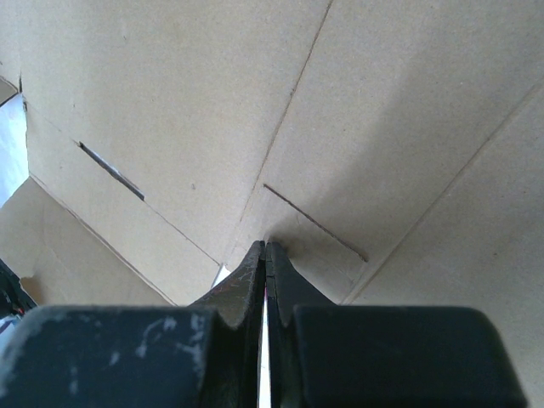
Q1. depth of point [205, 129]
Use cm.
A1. 14.8 cm.

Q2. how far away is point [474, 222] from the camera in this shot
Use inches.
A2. 4.1 in.

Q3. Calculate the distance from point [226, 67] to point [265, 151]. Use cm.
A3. 3.6 cm.

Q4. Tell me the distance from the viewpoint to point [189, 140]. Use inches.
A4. 6.1 in.

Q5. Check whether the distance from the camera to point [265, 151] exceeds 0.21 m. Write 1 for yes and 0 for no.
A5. 0

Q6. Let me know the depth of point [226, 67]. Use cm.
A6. 13.1 cm.

